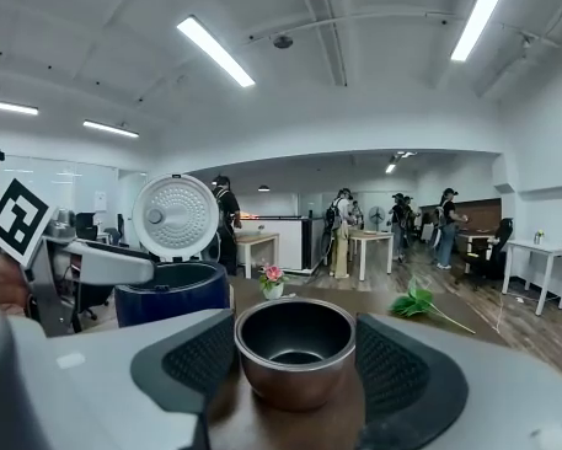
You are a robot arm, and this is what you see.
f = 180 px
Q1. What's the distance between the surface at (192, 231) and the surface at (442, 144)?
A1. 3.37 m

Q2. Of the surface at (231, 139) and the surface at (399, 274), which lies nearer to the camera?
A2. The surface at (399, 274)

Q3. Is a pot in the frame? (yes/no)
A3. Yes

